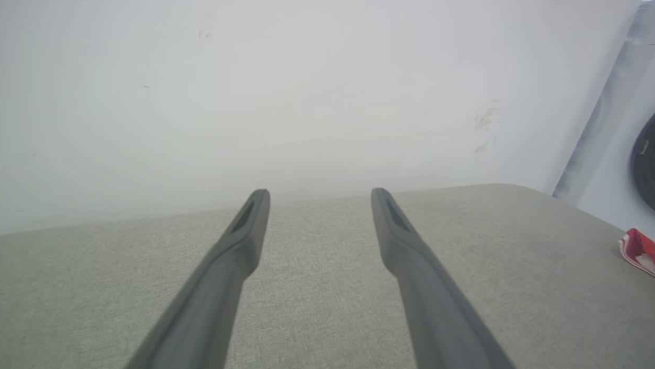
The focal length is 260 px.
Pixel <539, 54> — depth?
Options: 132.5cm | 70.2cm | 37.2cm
70.2cm
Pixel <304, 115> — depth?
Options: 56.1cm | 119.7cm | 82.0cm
56.1cm
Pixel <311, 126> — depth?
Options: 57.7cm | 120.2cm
57.7cm
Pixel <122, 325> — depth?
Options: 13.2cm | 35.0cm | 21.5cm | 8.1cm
21.5cm
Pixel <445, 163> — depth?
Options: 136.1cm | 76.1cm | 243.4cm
76.1cm
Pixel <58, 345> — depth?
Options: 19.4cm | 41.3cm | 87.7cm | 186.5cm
19.4cm
